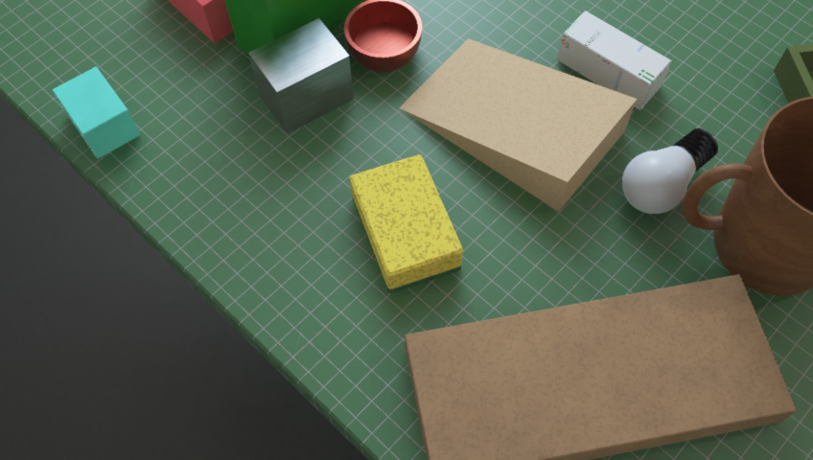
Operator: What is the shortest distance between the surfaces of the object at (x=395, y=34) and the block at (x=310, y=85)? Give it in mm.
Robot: 17
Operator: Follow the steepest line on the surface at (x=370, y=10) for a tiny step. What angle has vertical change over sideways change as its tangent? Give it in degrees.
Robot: 85
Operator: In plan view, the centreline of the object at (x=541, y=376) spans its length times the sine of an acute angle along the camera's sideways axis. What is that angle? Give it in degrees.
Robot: 81
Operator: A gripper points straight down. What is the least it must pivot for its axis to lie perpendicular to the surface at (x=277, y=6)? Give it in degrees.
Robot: 90
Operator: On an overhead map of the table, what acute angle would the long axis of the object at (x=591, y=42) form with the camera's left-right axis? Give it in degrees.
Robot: 40
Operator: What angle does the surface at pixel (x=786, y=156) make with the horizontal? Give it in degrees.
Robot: 86
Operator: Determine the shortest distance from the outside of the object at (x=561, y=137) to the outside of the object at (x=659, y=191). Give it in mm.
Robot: 22
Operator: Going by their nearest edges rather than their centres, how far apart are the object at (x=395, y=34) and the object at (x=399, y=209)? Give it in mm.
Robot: 96
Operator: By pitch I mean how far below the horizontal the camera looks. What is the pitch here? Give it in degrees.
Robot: 62
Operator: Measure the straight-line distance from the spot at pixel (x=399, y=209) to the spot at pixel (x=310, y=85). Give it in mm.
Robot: 122
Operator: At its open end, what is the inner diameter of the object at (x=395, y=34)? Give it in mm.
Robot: 56
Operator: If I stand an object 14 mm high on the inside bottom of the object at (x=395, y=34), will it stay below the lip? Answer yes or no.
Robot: yes
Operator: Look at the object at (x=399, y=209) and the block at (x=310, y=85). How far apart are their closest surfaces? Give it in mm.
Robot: 77
